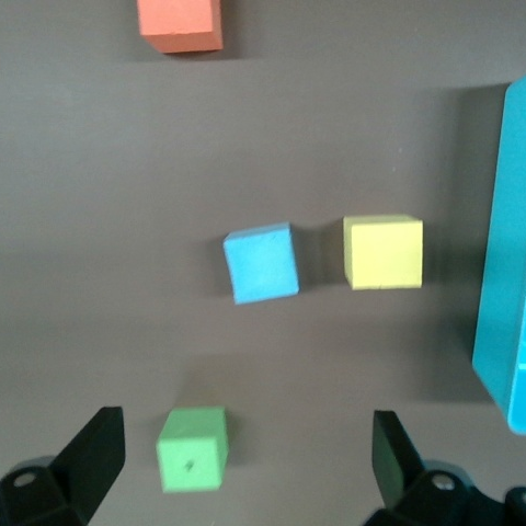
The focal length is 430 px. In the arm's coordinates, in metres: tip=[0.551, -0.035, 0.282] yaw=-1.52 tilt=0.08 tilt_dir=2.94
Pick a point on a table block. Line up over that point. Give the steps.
Table block: pixel (261, 260)
Spot straight below the gripper: (271, 279)
Error right in the image ~ -0.009 m
Error up in the image ~ 0.018 m
Image right, in the arm's axes = (cos(yaw), sin(yaw)) = (cos(-1.52), sin(-1.52)) = (0.051, -0.999)
Image up, in the arm's axes = (-sin(yaw), cos(yaw)) = (0.999, 0.051)
Move = error right * image right + error up * image up = -0.009 * (0.051, -0.999) + 0.018 * (0.999, 0.051) = (0.018, 0.010) m
Goal = tip + move = (0.551, -0.035) + (0.018, 0.010) = (0.569, -0.025) m
Length of the move = sqrt(0.018**2 + 0.010**2) = 0.021 m
Lined up before the move (within 0.02 m)? 0.021 >= 0.02, so no
